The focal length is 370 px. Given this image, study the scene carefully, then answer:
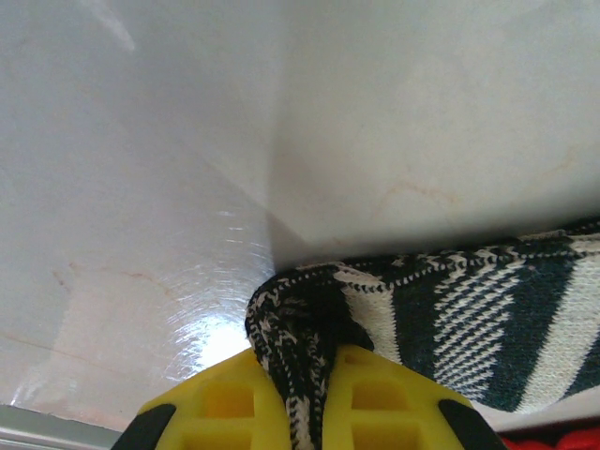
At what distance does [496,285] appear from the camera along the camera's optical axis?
0.074 metres

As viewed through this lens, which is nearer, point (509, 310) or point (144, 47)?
point (144, 47)

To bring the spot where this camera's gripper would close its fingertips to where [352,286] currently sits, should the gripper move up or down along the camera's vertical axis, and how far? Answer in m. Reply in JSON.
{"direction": "up", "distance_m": 0.022}

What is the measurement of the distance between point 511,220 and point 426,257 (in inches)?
0.72

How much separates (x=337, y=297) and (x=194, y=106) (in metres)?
0.047

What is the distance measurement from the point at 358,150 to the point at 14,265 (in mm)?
74

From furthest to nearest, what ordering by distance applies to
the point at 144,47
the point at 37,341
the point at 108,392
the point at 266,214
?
the point at 108,392 > the point at 37,341 > the point at 266,214 > the point at 144,47

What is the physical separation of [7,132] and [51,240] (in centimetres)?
2.5

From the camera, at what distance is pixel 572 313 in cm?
8.2

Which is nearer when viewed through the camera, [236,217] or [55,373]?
[236,217]

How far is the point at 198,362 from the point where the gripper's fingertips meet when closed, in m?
0.041

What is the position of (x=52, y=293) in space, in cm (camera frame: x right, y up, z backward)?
(-5.7, -1.6, -8.4)

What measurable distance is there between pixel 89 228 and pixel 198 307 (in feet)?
0.109

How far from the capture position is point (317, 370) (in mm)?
71

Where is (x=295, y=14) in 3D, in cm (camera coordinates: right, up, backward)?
(-0.1, 2.5, -4.4)

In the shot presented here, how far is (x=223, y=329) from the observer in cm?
10.0

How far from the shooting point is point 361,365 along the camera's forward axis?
78 mm

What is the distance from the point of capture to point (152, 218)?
68 mm

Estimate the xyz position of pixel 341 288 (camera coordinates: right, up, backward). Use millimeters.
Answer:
(8, -13, -75)

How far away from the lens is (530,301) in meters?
0.078

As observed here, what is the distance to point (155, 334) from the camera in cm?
10.0

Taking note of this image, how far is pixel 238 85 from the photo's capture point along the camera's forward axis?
1.97 inches

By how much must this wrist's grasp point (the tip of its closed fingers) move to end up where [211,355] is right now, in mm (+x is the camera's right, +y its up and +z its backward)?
(-29, -5, -18)

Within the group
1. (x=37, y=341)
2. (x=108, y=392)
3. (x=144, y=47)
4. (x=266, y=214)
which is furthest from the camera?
(x=108, y=392)

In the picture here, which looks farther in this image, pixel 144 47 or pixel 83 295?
pixel 83 295

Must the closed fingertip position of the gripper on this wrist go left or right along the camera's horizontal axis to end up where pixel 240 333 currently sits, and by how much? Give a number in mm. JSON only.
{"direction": "left", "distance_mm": 18}

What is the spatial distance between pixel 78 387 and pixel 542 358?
145 mm
